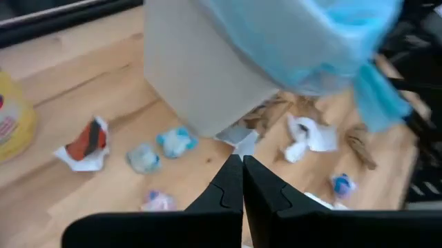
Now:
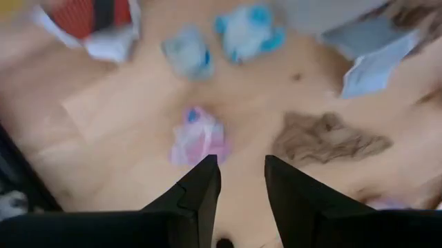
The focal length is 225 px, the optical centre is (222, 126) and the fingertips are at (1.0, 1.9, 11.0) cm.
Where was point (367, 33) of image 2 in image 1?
[236, 132]
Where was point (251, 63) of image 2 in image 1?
[182, 157]
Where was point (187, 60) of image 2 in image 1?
[146, 161]
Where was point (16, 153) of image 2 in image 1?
out of view
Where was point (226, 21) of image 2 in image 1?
[164, 136]
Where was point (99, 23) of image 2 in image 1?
[90, 150]
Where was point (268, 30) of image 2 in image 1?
[188, 138]
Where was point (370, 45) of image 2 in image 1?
[239, 138]
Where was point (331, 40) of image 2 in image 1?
[221, 138]
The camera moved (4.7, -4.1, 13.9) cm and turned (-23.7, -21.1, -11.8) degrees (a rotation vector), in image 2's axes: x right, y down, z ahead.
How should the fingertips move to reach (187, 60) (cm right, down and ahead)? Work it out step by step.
Match in image 1: (146, 161)
Lens distortion: small
With the camera's turn undone = (146, 161) rotated by (23.7, 21.1, 11.8) degrees = (236, 59)
Shift in x = 236 - 187 = 49 px
Pixels from centre = 236 - 222 = 14 px
Depth = (focal length * move right - pixels from centre * move ahead) / shift = (225 * 4.7 - 14 * 13.9) / 49 = (1057.5 - 194.6) / 49 = 862.9 / 49 = 17.6 cm
Right of the camera = (x - centre x) * depth / focal length = (187 - 222) * 17.6 / 225 = -2.7 cm
Down from the camera = (y - centre y) * depth / focal length = (60 - 126) * 17.6 / 225 = -5.2 cm
From the fingertips = (right, down, depth) - fingertips = (-2.7, -5.2, 17.6) - (1.0, 1.9, 11.0) = (-3.7, -7.1, 6.6) cm
Between the fingers? no
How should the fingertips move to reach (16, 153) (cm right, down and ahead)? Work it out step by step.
Match in image 1: out of view, so can't triangulate
Depth: about 20.9 cm
Right of the camera: about -19.4 cm
Down from the camera: about 2.5 cm
From the fingertips = (right, down, depth) - fingertips = (-19.4, 2.5, 20.9) - (1.0, 1.9, 11.0) = (-20.4, 0.6, 9.9) cm
Between the fingers? no
